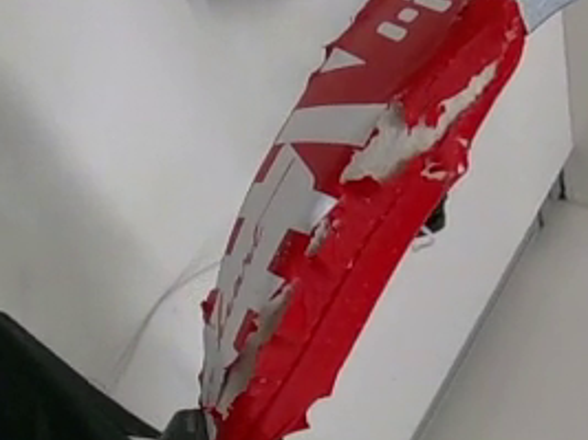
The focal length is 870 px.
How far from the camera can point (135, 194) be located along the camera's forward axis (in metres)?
0.443

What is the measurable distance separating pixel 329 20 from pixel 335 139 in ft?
1.480

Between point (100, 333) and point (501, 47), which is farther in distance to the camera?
point (100, 333)

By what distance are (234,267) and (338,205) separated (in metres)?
0.021

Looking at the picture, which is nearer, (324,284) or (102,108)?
(324,284)

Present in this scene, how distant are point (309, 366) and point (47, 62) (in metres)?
0.302

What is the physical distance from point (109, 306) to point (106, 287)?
1.2 cm

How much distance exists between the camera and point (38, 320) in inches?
16.05

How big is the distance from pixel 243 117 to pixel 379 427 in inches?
15.22

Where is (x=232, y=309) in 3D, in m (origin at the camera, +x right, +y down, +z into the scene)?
(-0.008, 0.012, 0.114)

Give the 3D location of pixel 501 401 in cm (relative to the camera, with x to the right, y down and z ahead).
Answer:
(23.0, 20.2, 95.0)

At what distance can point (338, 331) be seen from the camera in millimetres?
110

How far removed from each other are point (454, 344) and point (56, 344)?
0.535m

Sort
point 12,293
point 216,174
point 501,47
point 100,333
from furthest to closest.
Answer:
point 216,174 → point 100,333 → point 12,293 → point 501,47

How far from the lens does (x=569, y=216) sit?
1076 mm

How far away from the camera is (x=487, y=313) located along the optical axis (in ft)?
3.135

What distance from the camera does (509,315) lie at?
1.016 metres

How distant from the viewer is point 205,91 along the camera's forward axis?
1.537 feet

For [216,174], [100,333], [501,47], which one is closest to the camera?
[501,47]

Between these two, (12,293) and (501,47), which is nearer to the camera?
(501,47)

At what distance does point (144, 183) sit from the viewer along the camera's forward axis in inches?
17.54

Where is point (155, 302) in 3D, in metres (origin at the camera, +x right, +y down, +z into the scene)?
(-0.077, 0.046, 0.476)

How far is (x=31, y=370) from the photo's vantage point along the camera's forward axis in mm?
267
